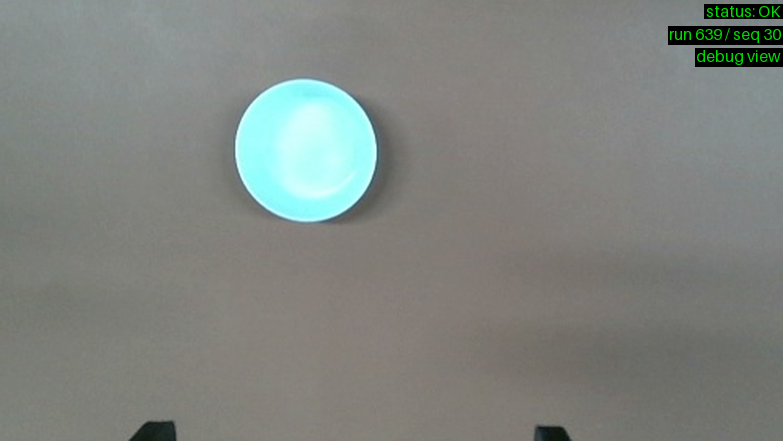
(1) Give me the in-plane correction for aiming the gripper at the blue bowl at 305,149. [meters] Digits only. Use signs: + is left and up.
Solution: (0.073, 0.077)
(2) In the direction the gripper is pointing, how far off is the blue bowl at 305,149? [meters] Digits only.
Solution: 0.404
